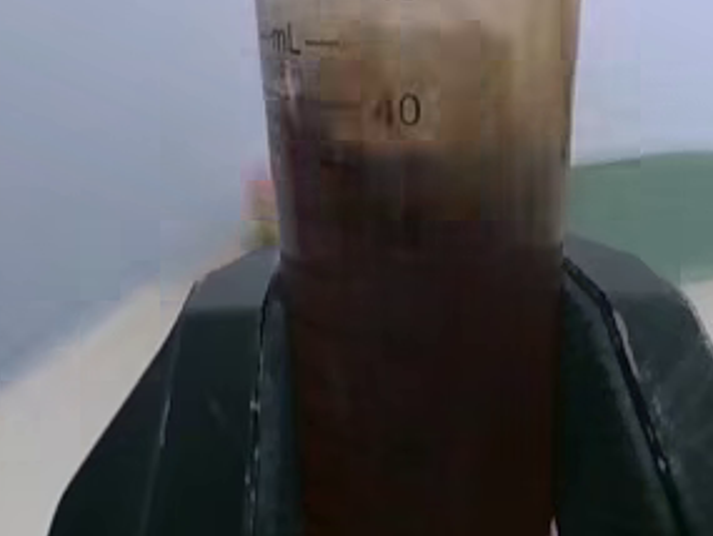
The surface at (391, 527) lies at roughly 8.4 centimetres from the camera.
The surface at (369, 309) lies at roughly 7.7 centimetres from the camera.
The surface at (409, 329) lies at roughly 7.7 centimetres from the camera.
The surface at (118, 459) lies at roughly 6.6 centimetres from the camera.
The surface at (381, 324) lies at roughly 7.7 centimetres from the camera.
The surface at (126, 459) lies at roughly 6.6 centimetres from the camera.
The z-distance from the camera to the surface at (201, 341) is 7.5 centimetres.
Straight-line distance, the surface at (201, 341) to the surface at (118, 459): 1.2 centimetres.
